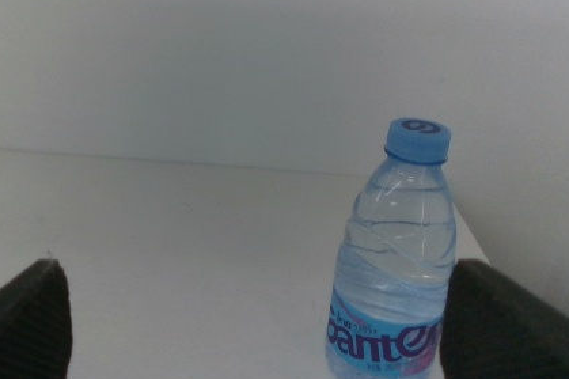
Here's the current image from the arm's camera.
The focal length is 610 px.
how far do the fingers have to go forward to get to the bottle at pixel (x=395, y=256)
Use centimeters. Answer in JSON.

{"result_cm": 18.7}

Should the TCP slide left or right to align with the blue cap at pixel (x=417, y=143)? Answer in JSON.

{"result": "right"}

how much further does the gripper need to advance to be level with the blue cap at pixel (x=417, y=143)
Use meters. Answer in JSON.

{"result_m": 0.192}

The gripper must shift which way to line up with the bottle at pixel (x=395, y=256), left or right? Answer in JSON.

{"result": "right"}

